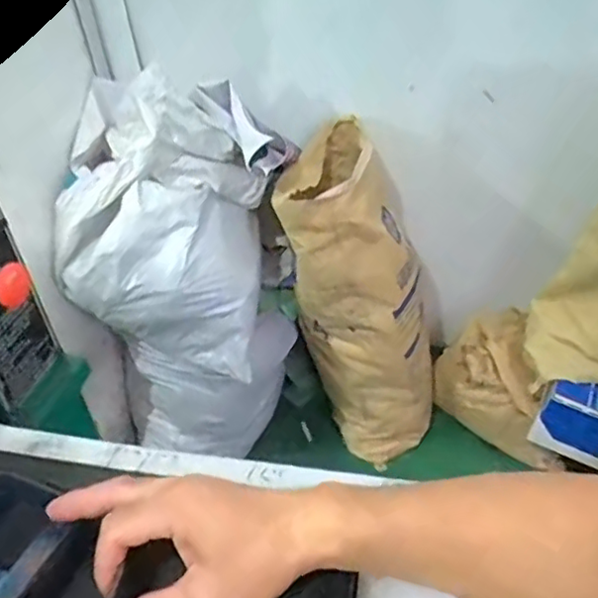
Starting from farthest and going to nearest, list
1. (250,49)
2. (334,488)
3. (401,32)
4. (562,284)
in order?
(250,49) > (562,284) > (401,32) > (334,488)

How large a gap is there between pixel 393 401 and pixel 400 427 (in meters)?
0.104

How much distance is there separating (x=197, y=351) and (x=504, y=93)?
0.841 meters

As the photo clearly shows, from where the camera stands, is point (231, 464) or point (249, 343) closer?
point (231, 464)

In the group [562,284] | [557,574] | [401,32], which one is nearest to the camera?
[557,574]

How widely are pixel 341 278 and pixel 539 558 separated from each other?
3.325 ft

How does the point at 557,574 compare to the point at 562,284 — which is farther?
the point at 562,284

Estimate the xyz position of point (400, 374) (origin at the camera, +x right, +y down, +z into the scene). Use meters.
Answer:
(0.248, 0.185, 1.555)

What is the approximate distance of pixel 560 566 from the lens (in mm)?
333

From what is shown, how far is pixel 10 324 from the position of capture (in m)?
0.590

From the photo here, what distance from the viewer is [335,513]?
0.364m

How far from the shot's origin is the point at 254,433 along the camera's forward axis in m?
1.613

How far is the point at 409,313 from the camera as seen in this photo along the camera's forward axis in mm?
1501

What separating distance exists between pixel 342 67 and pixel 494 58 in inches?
17.89

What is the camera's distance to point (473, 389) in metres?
1.605

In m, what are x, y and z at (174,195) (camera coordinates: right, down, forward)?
(-0.258, -0.215, 1.323)

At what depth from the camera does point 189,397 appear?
1.541 meters

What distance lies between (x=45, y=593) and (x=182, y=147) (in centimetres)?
104.4

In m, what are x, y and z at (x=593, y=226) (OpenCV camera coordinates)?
(0.567, -0.140, 1.224)

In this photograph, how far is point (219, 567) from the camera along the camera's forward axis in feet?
1.160

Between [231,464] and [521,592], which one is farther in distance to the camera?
[231,464]

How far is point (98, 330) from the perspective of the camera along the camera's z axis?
1599 mm

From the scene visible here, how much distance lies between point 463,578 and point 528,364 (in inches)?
46.85
